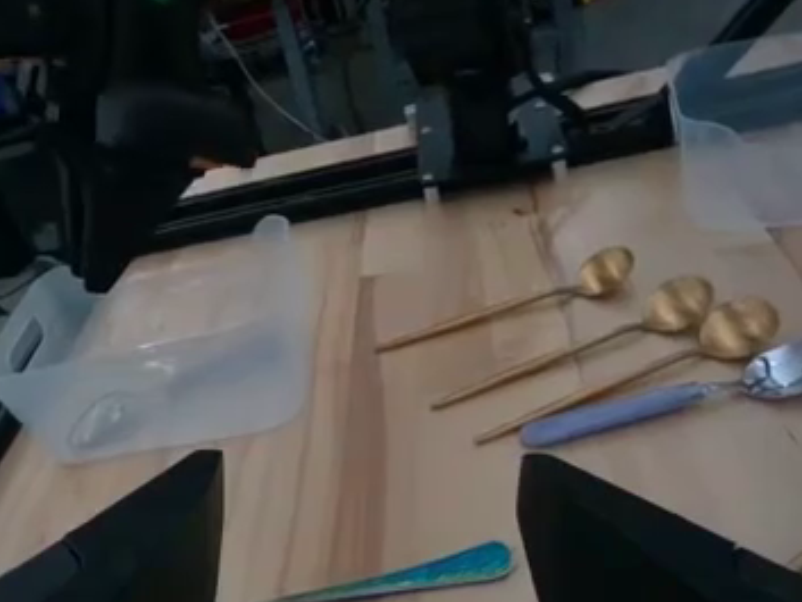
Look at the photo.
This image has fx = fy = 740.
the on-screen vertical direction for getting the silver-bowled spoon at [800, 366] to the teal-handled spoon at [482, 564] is down
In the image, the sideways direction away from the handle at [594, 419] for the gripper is left.
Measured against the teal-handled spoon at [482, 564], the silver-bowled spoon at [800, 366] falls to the right in the image.
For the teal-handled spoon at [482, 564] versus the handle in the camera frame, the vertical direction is down.
